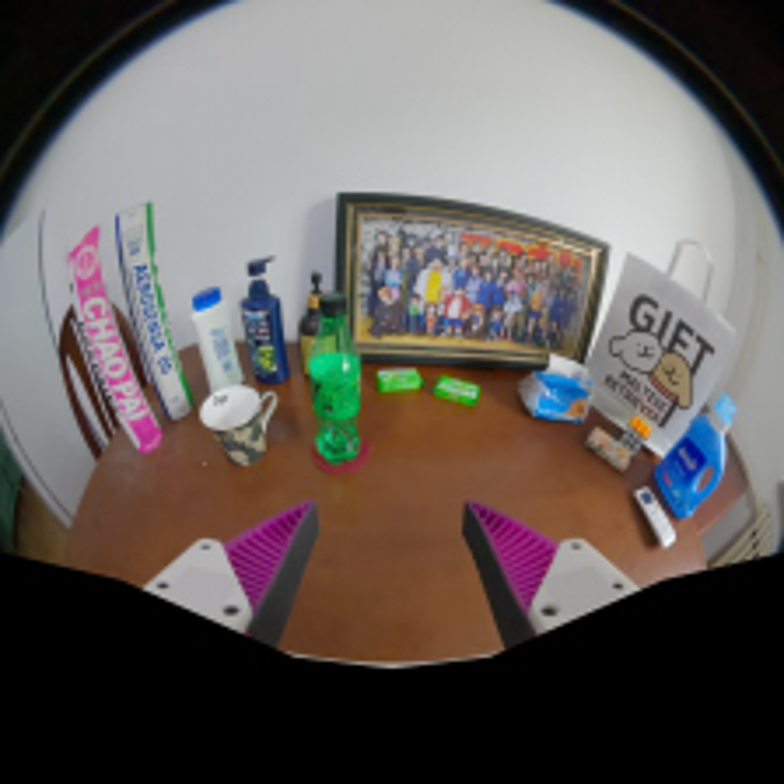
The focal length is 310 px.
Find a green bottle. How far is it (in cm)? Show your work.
Pixel: (334, 362)
Opposite edges: (313, 379), (358, 379)
Apparent span = 358 - 313 = 45 px
True span: about 5.2 cm
Distance from the camera = focal length * true span / apparent span = 310 * 5.2 / 45 = 35.8 cm
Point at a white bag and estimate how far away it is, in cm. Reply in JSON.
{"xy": [645, 320], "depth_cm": 44.1}
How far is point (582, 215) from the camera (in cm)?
54.3
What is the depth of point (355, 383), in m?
0.354
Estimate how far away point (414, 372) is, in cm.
61.0
